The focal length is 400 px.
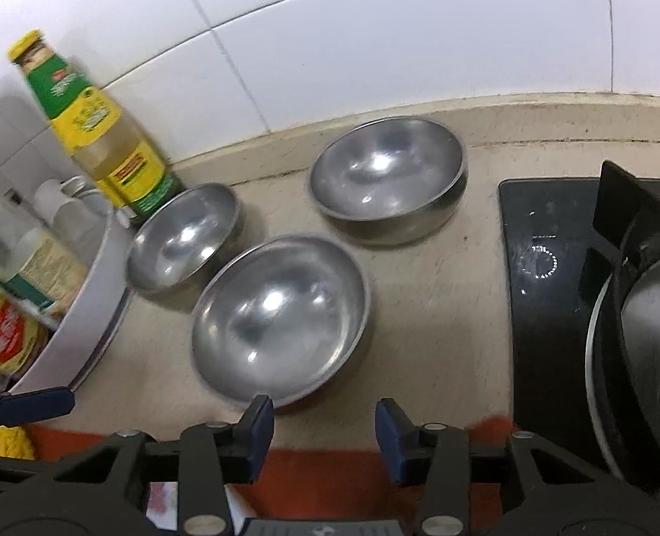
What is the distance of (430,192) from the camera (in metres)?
0.276

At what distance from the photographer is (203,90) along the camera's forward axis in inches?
13.82

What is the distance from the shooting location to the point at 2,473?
0.086 m

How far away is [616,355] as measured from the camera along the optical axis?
0.469 ft

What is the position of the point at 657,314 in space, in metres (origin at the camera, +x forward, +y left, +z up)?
(0.181, -0.195, -0.021)

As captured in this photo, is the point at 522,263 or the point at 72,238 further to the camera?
the point at 72,238

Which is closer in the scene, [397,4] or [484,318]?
[484,318]

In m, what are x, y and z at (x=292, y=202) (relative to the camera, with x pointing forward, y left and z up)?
(0.371, 0.034, 0.061)

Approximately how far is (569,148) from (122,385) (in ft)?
1.441

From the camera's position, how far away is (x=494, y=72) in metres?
0.291

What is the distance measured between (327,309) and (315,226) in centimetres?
11.6

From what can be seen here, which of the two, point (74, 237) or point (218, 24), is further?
point (74, 237)

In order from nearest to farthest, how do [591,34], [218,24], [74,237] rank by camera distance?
[591,34] < [218,24] < [74,237]

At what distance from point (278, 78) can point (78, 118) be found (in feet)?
0.604

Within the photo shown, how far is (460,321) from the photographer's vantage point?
241 millimetres

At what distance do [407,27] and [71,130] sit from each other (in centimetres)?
29.9

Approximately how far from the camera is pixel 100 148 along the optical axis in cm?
32.0

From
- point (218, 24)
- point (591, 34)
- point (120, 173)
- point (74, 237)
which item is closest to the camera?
point (591, 34)

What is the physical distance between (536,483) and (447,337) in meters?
0.179

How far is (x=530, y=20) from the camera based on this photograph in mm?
244

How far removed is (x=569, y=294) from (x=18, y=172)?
67.3 centimetres

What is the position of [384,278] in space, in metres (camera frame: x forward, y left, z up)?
(0.281, -0.038, -0.007)

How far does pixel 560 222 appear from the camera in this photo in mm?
252
